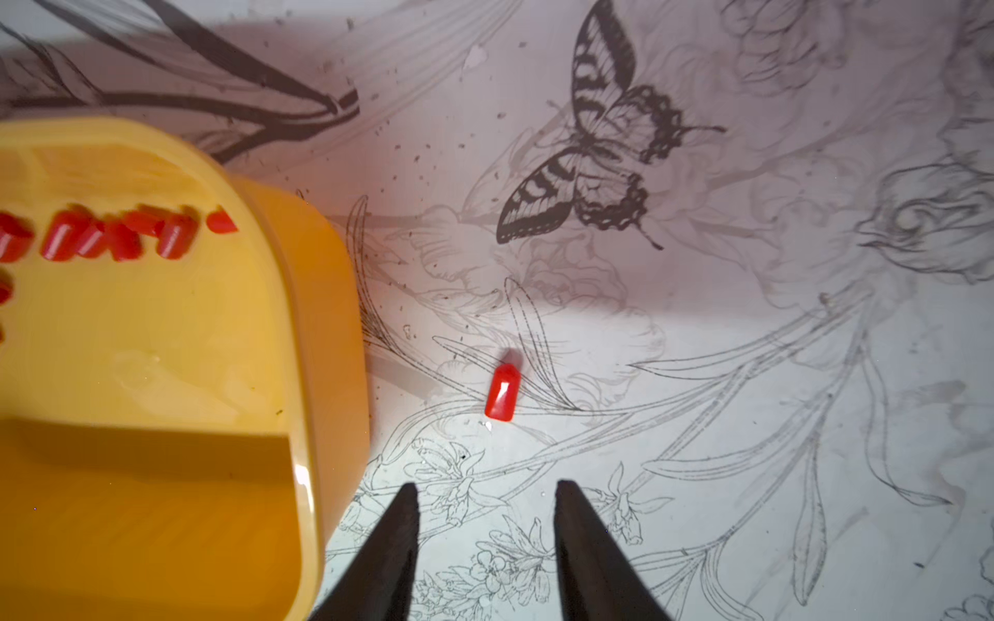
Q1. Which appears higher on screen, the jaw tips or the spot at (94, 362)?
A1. the spot at (94, 362)

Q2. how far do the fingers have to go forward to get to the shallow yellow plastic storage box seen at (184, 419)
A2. about 7.3 cm

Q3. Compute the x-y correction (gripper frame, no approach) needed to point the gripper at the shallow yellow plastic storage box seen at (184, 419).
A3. left 15.9 cm and down 4.3 cm

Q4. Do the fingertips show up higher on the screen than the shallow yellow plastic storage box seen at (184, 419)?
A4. no

